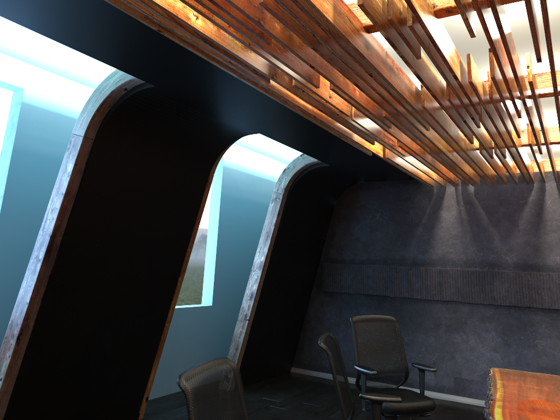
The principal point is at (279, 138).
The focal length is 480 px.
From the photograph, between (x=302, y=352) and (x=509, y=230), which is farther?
(x=302, y=352)

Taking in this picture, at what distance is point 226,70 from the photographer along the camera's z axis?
3207 millimetres

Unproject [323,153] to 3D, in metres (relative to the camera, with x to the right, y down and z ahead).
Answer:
(0.54, 0.19, 5.92)

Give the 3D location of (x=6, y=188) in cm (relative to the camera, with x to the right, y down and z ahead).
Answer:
(-264, 49, 463)

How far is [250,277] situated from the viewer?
6.71m

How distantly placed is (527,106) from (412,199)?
4.03m

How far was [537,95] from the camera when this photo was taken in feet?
11.9

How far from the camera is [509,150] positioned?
4886 millimetres

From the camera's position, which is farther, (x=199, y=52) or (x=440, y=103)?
(x=440, y=103)

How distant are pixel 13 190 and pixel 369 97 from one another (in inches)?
140

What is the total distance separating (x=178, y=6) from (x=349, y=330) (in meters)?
6.38

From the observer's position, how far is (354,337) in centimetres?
466

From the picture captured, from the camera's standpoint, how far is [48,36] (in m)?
3.10

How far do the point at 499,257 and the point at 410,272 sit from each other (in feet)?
4.13

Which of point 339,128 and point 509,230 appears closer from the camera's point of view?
point 339,128

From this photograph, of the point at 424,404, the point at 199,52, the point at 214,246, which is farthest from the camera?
the point at 214,246

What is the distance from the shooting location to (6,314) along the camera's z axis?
453 centimetres

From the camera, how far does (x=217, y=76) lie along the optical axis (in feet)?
11.9

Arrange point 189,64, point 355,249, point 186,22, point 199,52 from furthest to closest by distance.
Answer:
1. point 355,249
2. point 189,64
3. point 199,52
4. point 186,22

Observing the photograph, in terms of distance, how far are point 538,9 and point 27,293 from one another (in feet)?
14.9

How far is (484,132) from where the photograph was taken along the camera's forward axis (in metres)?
4.87

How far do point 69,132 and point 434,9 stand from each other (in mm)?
4165

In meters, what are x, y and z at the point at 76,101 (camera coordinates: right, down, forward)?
(-2.29, -0.41, 5.39)
